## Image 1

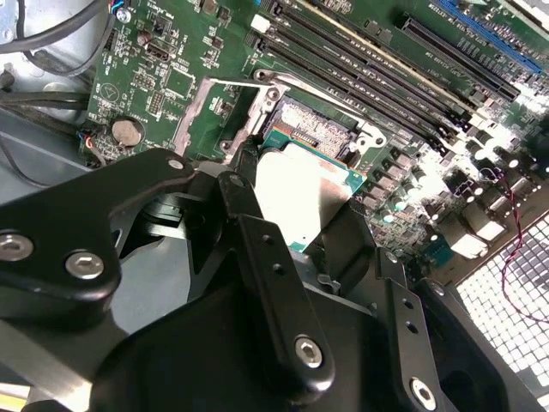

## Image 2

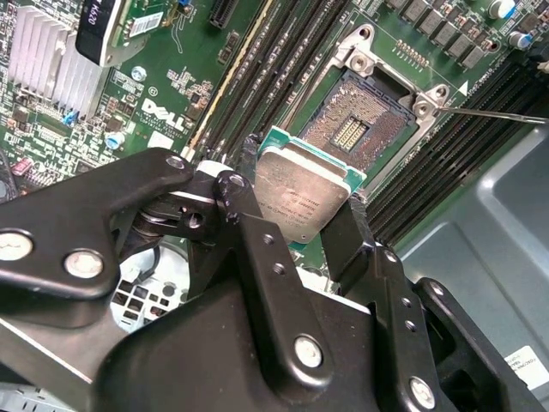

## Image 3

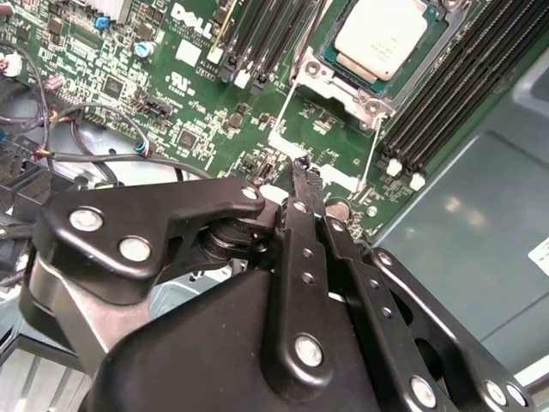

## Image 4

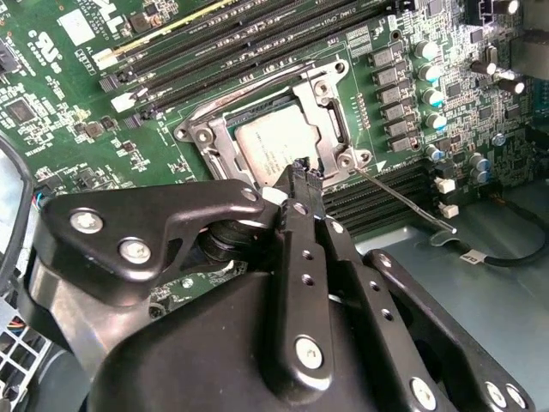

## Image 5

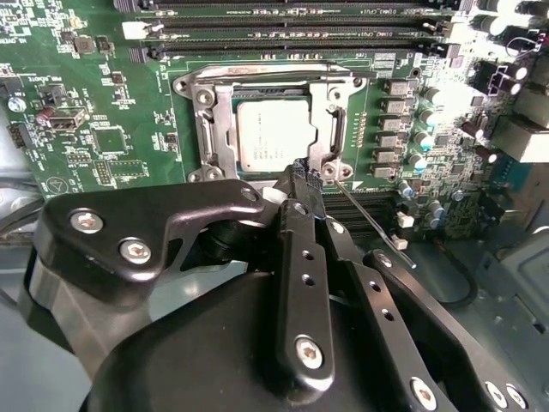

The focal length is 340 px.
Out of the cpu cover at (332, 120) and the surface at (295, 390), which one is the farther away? cpu cover at (332, 120)
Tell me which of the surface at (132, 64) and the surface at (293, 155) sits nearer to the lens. surface at (132, 64)
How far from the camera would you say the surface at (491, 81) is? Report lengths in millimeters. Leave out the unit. 179
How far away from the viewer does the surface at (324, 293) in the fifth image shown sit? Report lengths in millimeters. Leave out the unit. 80
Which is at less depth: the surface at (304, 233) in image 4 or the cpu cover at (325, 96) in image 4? surface at (304, 233) in image 4
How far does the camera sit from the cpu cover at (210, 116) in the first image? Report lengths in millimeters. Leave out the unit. 234
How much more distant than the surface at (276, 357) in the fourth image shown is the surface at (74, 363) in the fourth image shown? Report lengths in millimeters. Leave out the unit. 193
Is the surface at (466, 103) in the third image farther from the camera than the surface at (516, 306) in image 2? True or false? true
